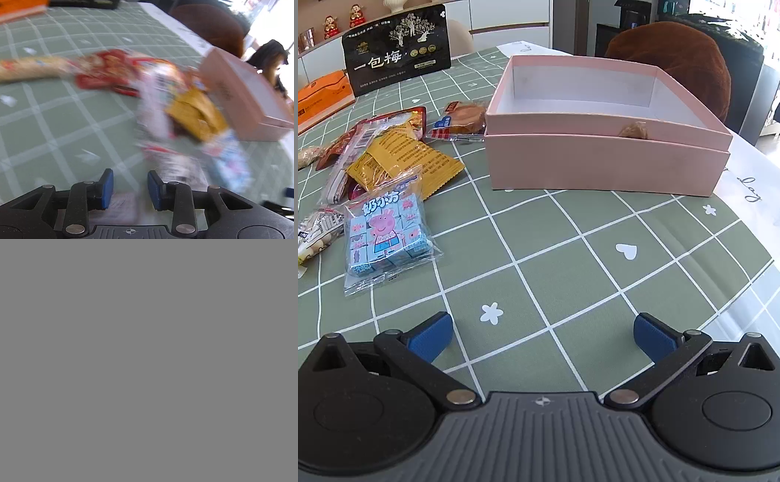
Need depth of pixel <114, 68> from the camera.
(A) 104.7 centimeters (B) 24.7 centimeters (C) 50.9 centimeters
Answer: B
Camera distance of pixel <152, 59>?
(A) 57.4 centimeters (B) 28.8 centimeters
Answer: B
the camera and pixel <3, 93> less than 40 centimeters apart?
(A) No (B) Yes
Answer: B
